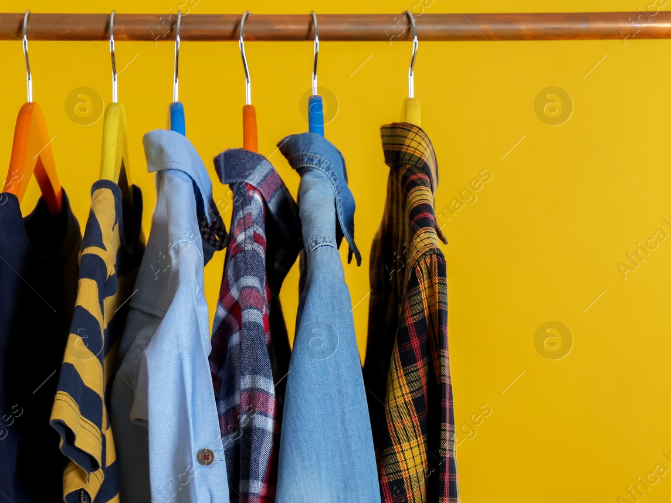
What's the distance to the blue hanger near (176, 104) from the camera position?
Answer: About 0.807 m from the camera.
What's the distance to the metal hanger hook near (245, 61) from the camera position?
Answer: About 0.794 m from the camera.
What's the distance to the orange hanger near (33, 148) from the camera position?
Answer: About 0.832 m from the camera.
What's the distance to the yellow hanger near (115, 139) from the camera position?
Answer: About 0.780 m from the camera.
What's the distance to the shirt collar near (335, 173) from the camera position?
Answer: About 0.765 m from the camera.
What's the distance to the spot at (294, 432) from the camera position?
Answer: About 0.660 m from the camera.
